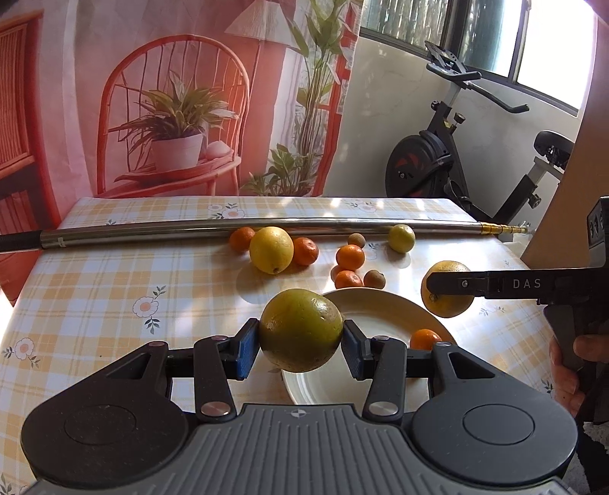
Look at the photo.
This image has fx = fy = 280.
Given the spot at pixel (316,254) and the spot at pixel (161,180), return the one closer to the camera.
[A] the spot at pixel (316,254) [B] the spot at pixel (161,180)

A

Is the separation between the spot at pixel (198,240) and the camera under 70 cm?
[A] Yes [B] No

A

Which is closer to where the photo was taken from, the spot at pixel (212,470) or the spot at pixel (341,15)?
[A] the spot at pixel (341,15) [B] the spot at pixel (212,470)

B

